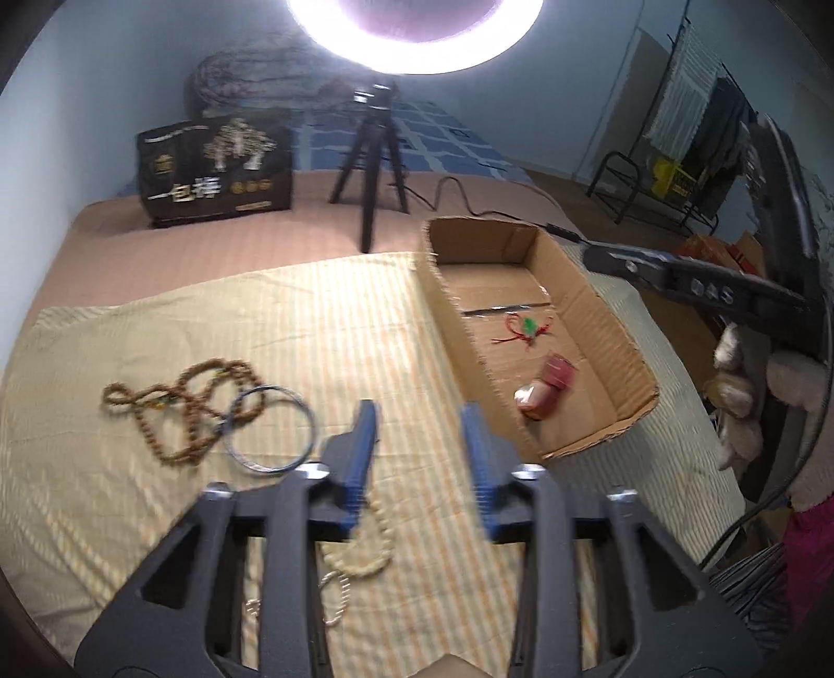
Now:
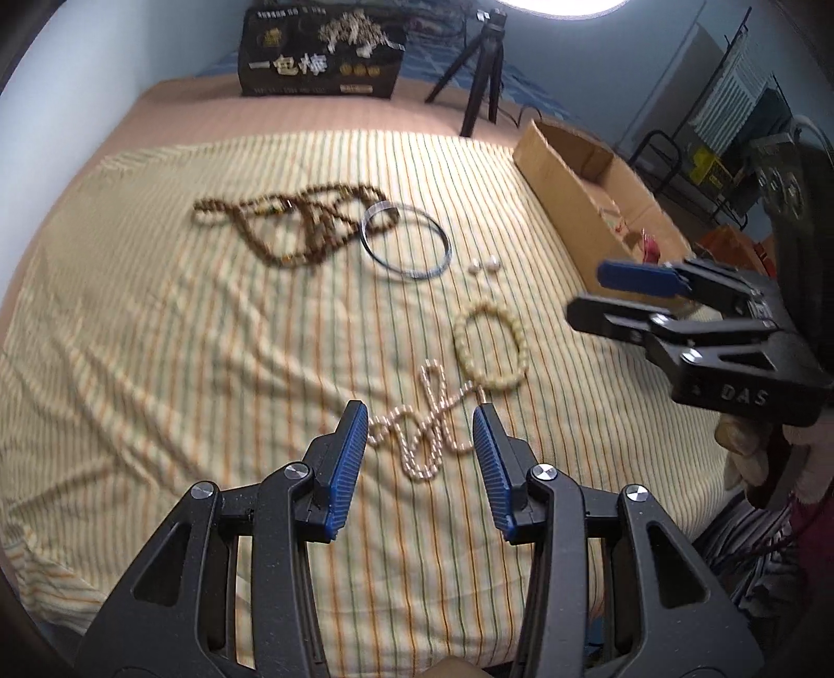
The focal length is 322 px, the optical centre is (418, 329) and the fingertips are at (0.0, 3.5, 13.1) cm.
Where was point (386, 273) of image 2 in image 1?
[252, 468]
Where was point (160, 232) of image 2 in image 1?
[85, 416]
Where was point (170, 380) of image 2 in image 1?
[115, 553]
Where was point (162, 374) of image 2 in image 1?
[109, 548]
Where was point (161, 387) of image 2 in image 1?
[111, 557]
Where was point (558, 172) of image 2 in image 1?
[443, 303]
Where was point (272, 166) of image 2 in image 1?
[163, 337]
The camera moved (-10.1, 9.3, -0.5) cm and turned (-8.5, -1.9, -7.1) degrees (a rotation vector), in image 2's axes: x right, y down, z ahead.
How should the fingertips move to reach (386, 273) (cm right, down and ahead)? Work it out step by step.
In image 1: (252, 468)
Lens distortion: too large to triangulate
Estimated depth ≈ 21.5 cm
Right of the camera = (x − centre x) × depth / focal length = (386 − 418) × 21.5 / 322 = -2.1 cm
Down from the camera = (y − centre y) × depth / focal length = (273 − 329) × 21.5 / 322 = -3.7 cm
Offset = (right, down, depth) − fingertips = (-2.1, -3.7, 21.5) − (0.0, 3.5, 13.1) = (-2.1, -7.2, 8.4) cm
Between the fingers? no
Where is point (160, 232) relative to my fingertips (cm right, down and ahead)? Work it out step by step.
In image 1: (85, 416)
Lens distortion: too large to triangulate
Estimated depth ≈ 18.3 cm
Right of the camera ≈ -20.2 cm
Down from the camera ≈ -7.6 cm
Offset = (right, down, depth) − fingertips = (-20.2, -7.6, 18.3) − (0.0, 3.5, 13.1) = (-20.2, -11.1, 5.2) cm
Between the fingers? no
